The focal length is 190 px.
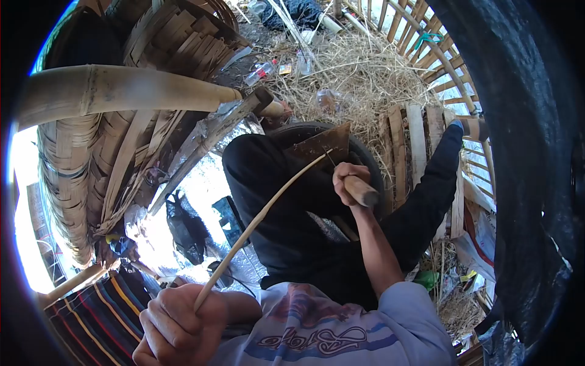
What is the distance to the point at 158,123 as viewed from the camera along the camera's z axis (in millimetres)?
397

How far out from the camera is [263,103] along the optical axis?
19.29 inches

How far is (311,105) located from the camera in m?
0.909

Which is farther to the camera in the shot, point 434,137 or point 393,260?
point 434,137

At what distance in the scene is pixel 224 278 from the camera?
577mm

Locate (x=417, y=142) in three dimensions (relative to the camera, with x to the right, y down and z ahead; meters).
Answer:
(0.474, -0.151, 0.635)

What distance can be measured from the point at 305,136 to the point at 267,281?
50.9 cm

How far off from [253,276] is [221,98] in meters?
0.593

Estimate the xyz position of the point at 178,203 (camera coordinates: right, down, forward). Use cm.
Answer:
(-48.6, 9.6, 63.1)

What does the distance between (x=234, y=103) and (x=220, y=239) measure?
0.455m

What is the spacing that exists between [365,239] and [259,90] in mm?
469

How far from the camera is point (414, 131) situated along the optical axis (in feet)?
2.084

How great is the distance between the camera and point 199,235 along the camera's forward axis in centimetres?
62.0

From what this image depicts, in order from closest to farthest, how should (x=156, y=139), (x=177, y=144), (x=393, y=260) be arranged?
(x=393, y=260) < (x=156, y=139) < (x=177, y=144)

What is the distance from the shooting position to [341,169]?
373 millimetres

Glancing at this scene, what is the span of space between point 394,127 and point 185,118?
84.8 centimetres

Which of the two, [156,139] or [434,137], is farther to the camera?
[434,137]

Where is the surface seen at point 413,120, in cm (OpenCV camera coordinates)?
(46.2, -24.3, 63.0)

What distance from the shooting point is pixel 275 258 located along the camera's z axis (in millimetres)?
415

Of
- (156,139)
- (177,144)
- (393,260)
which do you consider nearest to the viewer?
(393,260)

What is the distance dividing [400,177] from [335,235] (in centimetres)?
39.8

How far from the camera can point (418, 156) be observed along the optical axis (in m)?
0.639

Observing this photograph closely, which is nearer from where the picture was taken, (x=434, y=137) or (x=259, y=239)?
(x=259, y=239)
